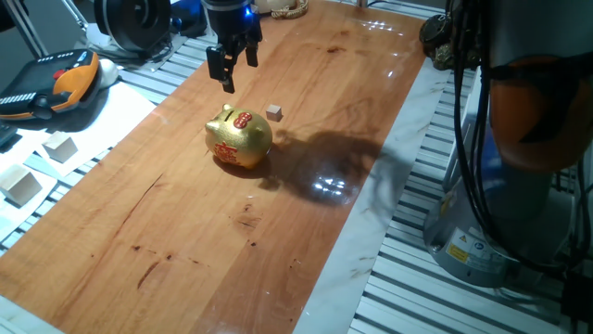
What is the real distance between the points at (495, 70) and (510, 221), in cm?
27.0
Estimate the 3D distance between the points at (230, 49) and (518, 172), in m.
0.50
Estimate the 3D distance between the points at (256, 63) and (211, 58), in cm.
13.7
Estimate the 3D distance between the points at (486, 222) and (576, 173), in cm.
19.5
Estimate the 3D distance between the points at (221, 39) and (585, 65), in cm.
53.1
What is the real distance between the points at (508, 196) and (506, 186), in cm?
1.6
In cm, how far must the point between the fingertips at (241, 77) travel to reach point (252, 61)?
4.4
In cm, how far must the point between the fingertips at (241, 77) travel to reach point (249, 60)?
4.4
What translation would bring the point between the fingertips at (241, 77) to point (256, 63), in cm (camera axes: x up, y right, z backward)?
3.1, 2.8, -1.5
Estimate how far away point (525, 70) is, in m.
0.47
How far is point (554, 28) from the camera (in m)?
0.44
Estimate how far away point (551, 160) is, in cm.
49.2
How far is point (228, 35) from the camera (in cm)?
72.7
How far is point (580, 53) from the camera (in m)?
0.44
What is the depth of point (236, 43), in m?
0.75
